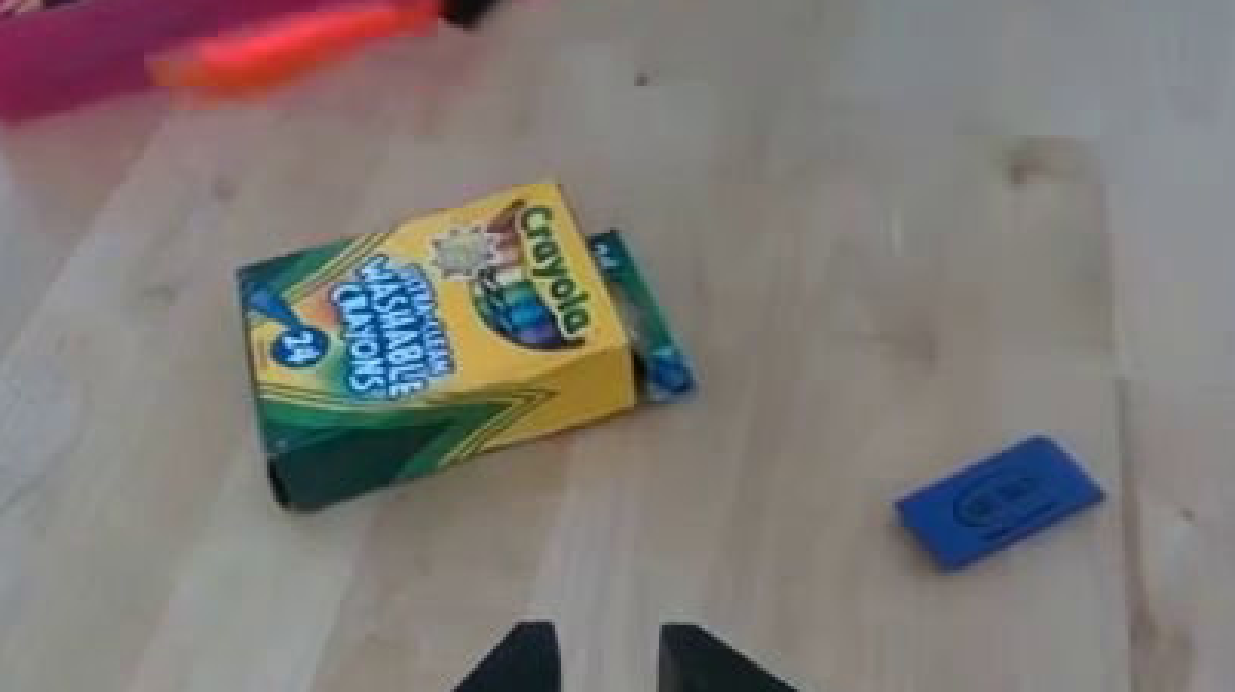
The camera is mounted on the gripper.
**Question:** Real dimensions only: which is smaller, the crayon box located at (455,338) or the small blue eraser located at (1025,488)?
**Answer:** The small blue eraser.

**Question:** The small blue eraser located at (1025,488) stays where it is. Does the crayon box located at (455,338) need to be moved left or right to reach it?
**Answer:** Right.

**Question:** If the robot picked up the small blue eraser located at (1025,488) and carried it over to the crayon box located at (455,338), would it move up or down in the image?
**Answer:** Up.

